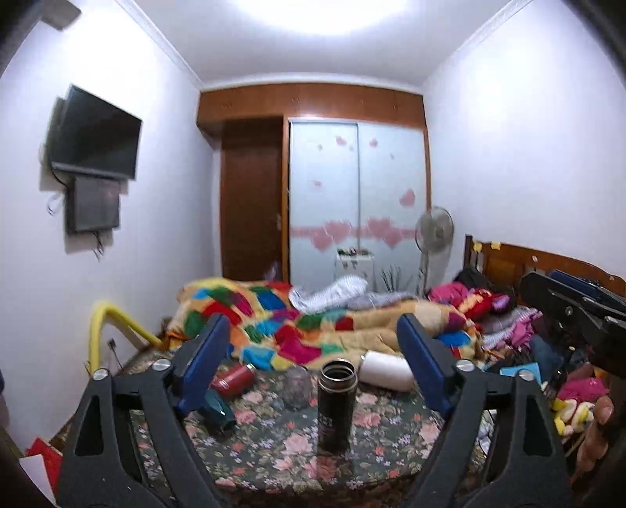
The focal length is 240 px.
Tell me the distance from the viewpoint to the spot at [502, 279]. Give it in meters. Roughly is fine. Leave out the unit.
1.2
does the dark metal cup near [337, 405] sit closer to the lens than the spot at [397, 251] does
yes
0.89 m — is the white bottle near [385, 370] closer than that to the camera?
yes
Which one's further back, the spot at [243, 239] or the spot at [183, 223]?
spot at [243, 239]
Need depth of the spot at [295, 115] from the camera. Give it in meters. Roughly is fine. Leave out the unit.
2.2
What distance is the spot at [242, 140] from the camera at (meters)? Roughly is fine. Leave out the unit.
2.8
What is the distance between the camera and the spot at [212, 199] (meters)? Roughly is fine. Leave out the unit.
2.9
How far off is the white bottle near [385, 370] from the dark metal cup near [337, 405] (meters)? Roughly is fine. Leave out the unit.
0.2
